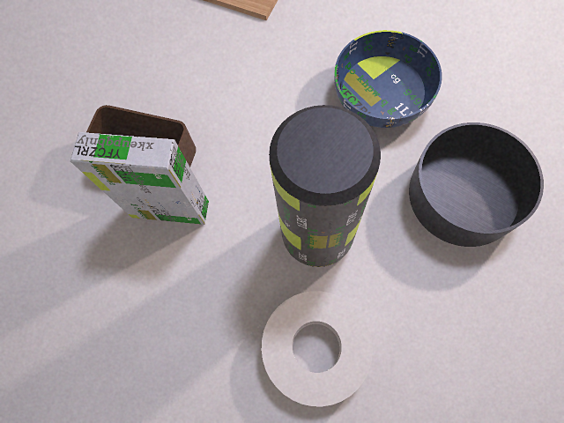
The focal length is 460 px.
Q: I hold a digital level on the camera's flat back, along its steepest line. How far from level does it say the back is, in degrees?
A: 20°
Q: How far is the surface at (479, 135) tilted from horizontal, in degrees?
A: 89°
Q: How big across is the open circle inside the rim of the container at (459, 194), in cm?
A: 8 cm
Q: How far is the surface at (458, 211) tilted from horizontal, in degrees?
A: 0°
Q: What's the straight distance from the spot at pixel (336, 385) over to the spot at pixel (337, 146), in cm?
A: 16 cm
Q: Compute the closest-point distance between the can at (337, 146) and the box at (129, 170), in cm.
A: 6 cm
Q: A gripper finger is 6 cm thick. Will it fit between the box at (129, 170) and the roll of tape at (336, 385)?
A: yes
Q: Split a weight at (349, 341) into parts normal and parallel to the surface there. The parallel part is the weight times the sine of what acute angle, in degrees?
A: 0°
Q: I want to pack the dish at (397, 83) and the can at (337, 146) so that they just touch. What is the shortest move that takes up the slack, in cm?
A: 6 cm
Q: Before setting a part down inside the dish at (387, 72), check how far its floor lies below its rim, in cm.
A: 2 cm
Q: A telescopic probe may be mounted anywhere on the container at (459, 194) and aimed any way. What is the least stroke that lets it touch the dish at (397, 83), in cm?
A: 2 cm
